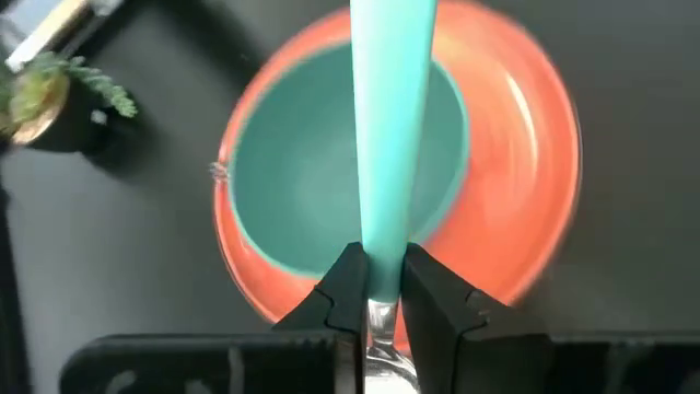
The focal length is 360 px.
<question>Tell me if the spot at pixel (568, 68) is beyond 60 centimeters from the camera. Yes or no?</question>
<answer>no</answer>
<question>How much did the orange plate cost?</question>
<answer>I can't tell from the photo.</answer>
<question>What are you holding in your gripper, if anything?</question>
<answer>I'm holding a utensil with a light turquoise handle between my black gripper fingers.</answer>
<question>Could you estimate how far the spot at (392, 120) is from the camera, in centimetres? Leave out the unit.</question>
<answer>7</answer>
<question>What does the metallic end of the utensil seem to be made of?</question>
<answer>It seems to be made of shiny metal, possibly stainless steel.</answer>
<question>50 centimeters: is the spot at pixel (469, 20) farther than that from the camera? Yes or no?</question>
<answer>no</answer>
